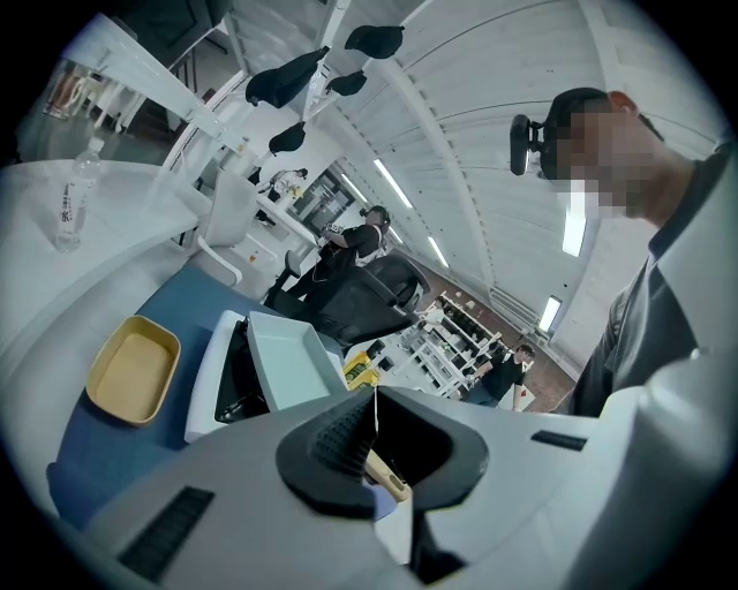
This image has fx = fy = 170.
nearer item, the pan at x=290, y=358 vs pixel x=363, y=337	The pan at x=290, y=358
farther one between pixel x=275, y=211 and pixel x=449, y=203	Pixel x=449, y=203
distance camera to pixel x=462, y=282	4.35m
depth at pixel x=507, y=316	3.51m
pixel x=507, y=322 depth value	3.50m
pixel x=231, y=295 distance to camera	0.44m
measured distance the pan at x=290, y=358 to pixel x=507, y=322	4.68m
pixel x=231, y=295 ↔ pixel x=507, y=316 distance	4.80m
